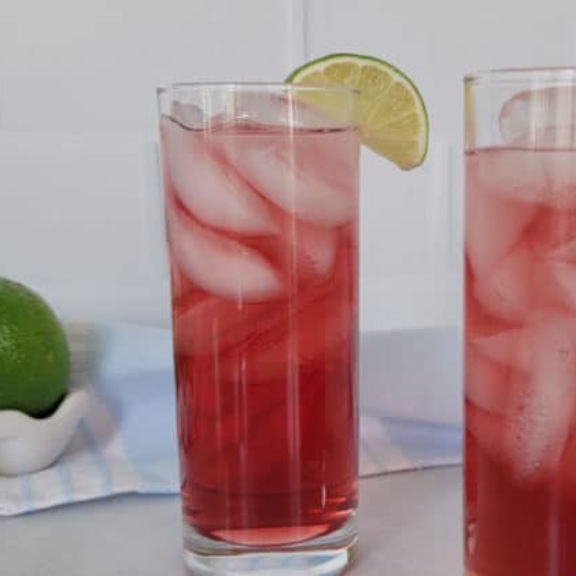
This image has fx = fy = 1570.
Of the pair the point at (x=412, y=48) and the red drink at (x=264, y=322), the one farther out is the point at (x=412, y=48).
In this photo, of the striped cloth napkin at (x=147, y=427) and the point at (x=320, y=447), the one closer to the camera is the point at (x=320, y=447).
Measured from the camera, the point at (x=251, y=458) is 45.0cm away.
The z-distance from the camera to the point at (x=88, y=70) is 61.6cm.
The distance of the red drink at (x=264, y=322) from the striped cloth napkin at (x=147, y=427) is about 12.5cm.
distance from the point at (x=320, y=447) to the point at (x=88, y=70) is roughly 22.8cm
